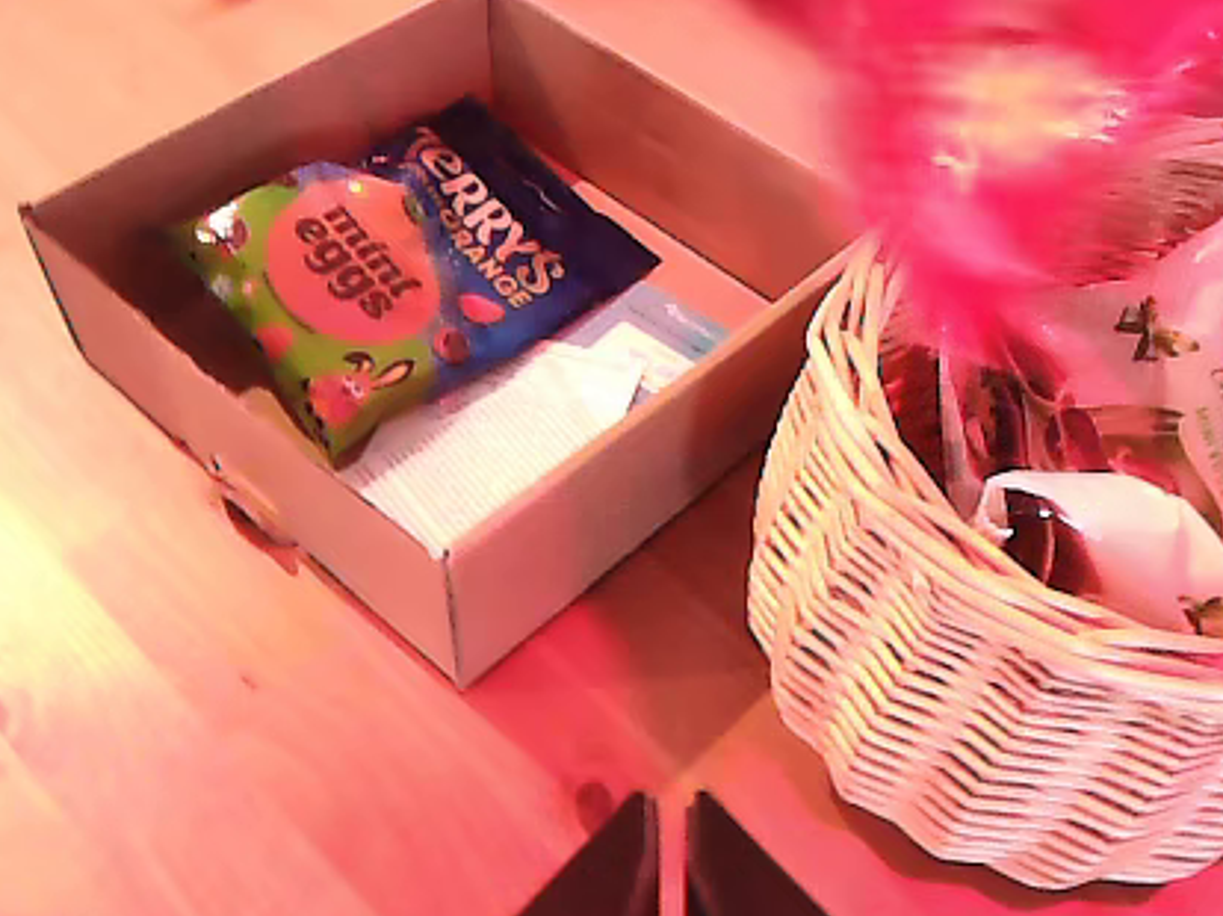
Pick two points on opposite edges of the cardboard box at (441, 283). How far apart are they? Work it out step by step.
Physical size ≈ 26.3 cm
Edges: (211, 474), (757, 22)
Size in the image = √((757 - 211)² + (474 - 22)²) = 709 px
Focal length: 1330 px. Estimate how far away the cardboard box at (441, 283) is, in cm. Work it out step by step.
Depth = focal length × physical size / size in the image = 1330 × 26.3 / 709 = 49.3 cm
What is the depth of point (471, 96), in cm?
54.1
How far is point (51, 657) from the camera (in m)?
0.401
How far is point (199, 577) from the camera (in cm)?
42.1
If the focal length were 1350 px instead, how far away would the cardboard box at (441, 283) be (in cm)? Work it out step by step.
Depth = focal length × physical size / size in the image = 1350 × 26.3 / 709 = 50.1 cm
